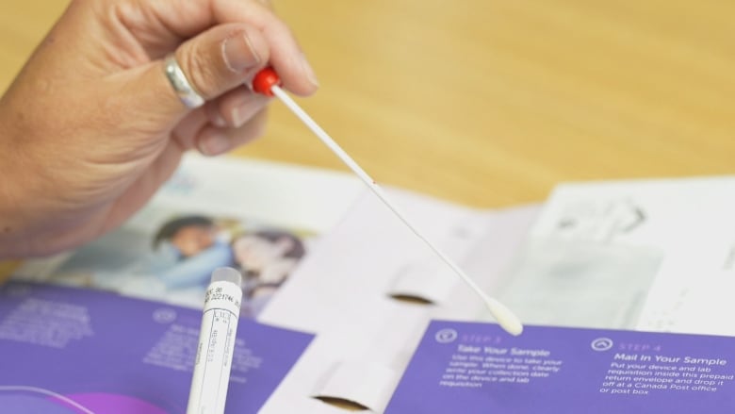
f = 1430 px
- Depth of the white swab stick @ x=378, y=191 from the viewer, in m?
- It's 0.466 metres away.
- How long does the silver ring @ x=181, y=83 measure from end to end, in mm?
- Estimated 20 millimetres.
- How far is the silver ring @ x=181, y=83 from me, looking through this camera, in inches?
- About 19.4 inches from the camera.
